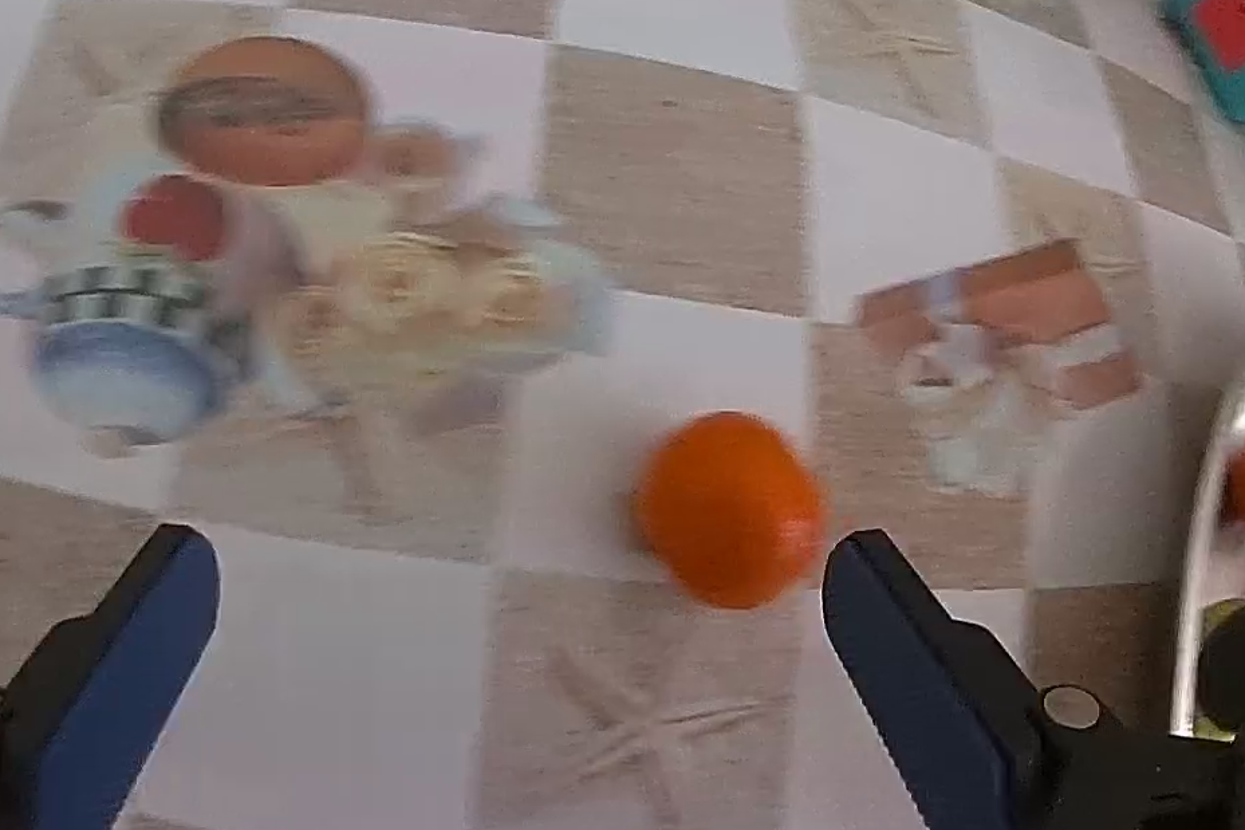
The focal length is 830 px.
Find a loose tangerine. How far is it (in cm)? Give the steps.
Pixel: (727, 508)
Edges: (664, 568), (797, 453)
Apparent size = √((797 − 664)² + (568 − 453)²) = 176 px
Physical size ≈ 3.1 cm
Depth = focal length × physical size / apparent size = 830 × 3.1 / 176 = 14.6 cm
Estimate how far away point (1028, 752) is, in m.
0.06
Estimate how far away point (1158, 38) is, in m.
0.26
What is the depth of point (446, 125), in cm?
18.5
